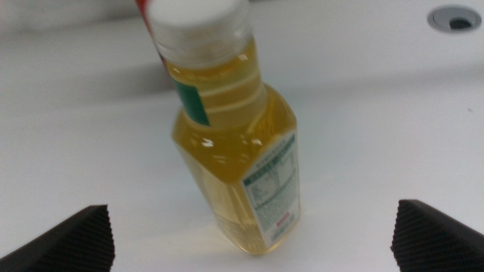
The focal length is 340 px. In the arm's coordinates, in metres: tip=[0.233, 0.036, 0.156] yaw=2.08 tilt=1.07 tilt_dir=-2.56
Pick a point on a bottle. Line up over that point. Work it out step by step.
Bottle: pixel (234, 135)
Where the gripper would land: below the picture
Offset right in the picture ≈ -0.010 m
Offset up in the picture ≈ 0.049 m
Picture right, in the arm's axes = (cos(yaw), sin(yaw)) = (cos(2.08), sin(2.08)) = (-0.487, 0.873)
Picture up, in the arm's axes = (-sin(yaw), cos(yaw)) = (-0.873, -0.487)
Move = offset right * picture right + offset up * picture up = -0.010 * (-0.487, 0.873) + 0.049 * (-0.873, -0.487) = (-0.038, -0.033) m
Goal = tip + move = (0.233, 0.036) + (-0.038, -0.033) = (0.195, 0.003) m
Distance to move = sqrt((-0.038)^2 + (-0.033)^2) = 0.050 m
Lined up before moving (within 0.02 m)? 0.050 >= 0.02, so no
